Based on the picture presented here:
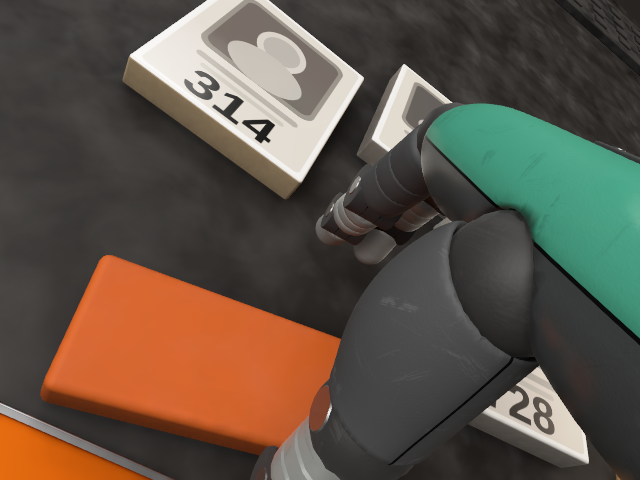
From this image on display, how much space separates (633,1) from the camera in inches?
58.51

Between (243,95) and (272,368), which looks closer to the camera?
(272,368)

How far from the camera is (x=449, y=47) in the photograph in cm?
54.6

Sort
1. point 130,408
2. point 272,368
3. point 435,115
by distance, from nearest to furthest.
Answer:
point 435,115 < point 130,408 < point 272,368

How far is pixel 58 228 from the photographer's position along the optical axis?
227mm

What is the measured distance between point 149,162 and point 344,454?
0.674ft

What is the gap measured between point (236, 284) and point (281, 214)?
60mm

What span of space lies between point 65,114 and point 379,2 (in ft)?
1.211

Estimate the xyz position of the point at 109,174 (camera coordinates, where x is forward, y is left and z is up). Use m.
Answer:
(0.253, 0.110, 0.034)

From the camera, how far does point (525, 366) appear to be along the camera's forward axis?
0.096m

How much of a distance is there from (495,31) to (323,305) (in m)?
0.532

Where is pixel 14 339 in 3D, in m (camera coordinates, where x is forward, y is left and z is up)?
(0.196, 0.124, -0.040)

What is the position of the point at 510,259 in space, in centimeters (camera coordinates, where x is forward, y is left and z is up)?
(9.0, -3.5, -0.4)

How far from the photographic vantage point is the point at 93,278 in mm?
201

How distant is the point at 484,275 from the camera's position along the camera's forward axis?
0.091 m

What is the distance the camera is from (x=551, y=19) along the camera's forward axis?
0.805 meters

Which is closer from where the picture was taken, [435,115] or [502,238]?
[502,238]

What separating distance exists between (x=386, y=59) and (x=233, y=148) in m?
0.235

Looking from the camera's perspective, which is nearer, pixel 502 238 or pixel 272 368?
pixel 502 238

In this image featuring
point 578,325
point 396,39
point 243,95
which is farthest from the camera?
point 396,39

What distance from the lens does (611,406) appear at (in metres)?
0.070

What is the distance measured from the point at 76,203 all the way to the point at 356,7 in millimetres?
357

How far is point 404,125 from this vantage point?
380 mm
